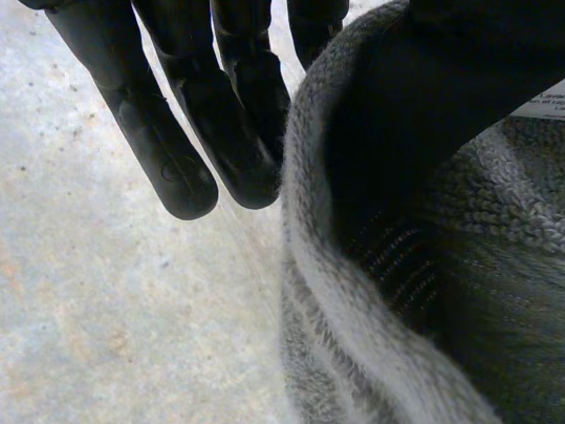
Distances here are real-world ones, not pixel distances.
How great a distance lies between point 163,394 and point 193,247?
239 mm

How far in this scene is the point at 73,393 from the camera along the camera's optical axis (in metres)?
0.635

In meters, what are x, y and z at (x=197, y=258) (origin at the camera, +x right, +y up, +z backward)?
(-0.146, -0.081, -0.720)

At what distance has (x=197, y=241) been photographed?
2.385 ft

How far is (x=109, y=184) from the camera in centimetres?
72.6

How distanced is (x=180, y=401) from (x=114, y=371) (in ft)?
0.373

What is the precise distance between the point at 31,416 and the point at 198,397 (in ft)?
0.786

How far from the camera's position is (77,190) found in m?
0.714

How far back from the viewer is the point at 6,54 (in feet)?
2.476

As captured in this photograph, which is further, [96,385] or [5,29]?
[5,29]

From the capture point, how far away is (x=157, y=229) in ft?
2.362

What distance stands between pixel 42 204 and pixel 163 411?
392 millimetres

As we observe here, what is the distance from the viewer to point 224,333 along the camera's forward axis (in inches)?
27.39

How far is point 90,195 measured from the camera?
715mm

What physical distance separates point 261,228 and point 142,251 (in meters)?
0.209

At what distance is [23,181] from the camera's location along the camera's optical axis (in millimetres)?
702

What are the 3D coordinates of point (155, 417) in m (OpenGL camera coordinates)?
(-0.197, -0.320, -0.645)

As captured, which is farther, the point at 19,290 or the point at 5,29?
the point at 5,29

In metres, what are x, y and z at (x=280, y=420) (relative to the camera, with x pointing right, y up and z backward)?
(-0.003, -0.344, -0.675)

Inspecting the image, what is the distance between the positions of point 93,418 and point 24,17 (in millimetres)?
717
